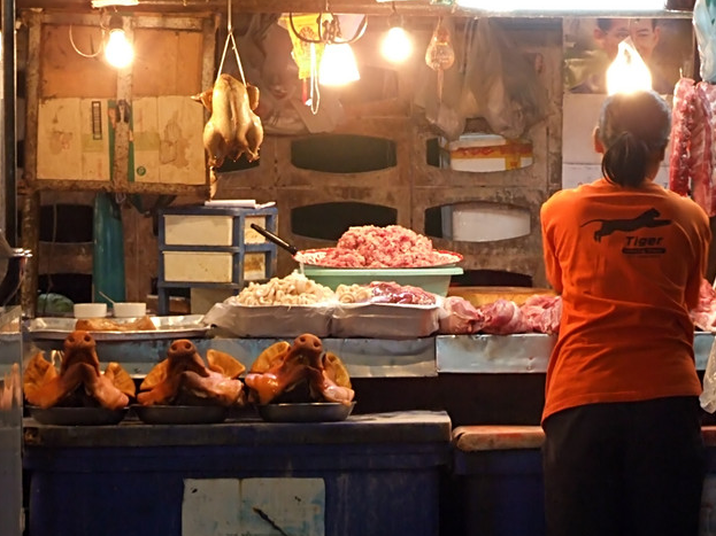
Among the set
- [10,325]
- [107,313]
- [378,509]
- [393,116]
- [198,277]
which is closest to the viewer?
[10,325]

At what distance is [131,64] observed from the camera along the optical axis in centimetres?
1014

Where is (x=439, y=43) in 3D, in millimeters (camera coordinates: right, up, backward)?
(520, 1438, -9292)

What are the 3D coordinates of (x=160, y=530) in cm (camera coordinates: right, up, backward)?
(-78, -104, -585)

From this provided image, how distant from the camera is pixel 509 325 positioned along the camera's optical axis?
6.36m

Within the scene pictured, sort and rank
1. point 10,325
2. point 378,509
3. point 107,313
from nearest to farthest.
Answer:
point 10,325 < point 378,509 < point 107,313

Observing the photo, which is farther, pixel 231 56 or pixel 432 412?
pixel 231 56

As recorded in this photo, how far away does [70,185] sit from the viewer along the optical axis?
10140 mm

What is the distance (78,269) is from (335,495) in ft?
21.0

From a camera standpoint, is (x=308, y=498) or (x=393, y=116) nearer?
(x=308, y=498)

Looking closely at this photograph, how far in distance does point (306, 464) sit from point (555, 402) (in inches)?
42.0

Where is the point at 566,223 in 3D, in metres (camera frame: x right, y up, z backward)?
(0.78, 0.17, -5.42)

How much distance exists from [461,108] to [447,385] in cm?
502

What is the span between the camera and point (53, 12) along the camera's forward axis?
394 inches

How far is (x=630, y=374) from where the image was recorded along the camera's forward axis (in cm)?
527

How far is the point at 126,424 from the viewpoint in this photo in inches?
233

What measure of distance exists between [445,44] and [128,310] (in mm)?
2786

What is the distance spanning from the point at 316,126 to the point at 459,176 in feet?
4.04

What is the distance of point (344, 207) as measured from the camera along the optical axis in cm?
1212

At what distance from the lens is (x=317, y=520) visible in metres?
5.83

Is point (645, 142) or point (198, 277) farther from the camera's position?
point (198, 277)

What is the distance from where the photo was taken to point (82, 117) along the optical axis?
10.1 metres

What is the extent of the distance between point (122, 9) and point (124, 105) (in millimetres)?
650
